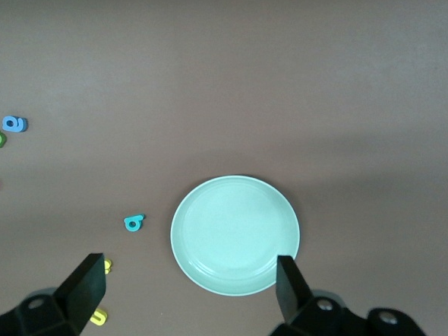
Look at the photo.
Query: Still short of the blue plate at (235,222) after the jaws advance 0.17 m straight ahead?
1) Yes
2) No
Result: 1
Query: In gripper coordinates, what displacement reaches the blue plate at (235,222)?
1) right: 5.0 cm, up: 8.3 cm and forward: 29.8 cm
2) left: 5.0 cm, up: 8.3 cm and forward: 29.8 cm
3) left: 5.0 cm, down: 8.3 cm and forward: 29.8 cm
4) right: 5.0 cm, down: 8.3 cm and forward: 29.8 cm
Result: 4
